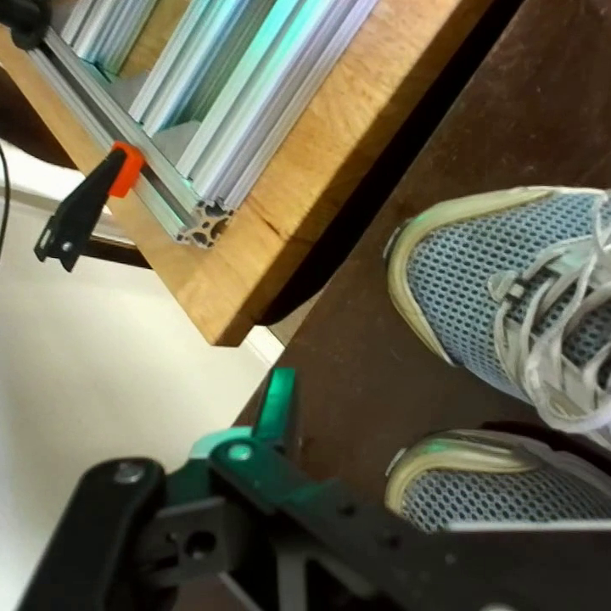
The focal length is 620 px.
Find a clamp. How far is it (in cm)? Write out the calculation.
Position in the image: (82, 204)
Opposite edges: (50, 258), (133, 146)
Span in pixels = √((133 − 50)² + (258 − 146)²) = 139 px
Actual span ≈ 10.4 cm
Depth = focal length × actual span ÷ span in pixels = 620 × 10.4 ÷ 139 = 46.4 cm
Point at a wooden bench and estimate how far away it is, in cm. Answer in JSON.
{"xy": [333, 136], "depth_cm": 41.6}
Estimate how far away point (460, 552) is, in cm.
8.2
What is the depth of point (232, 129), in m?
0.415
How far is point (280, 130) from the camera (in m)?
0.429
